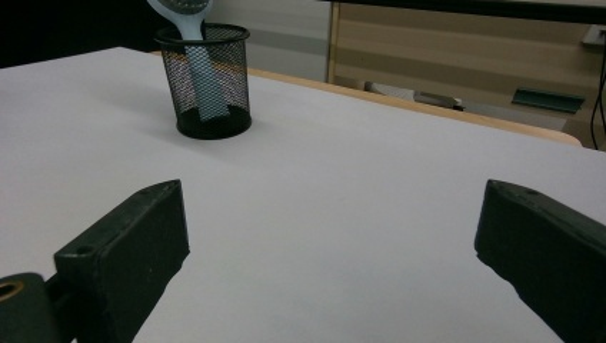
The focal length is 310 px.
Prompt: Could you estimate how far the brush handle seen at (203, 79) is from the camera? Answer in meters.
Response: 0.288

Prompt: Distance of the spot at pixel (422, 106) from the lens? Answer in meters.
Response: 0.480

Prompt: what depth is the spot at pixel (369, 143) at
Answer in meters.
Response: 0.328

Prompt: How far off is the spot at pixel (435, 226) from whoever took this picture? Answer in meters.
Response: 0.224

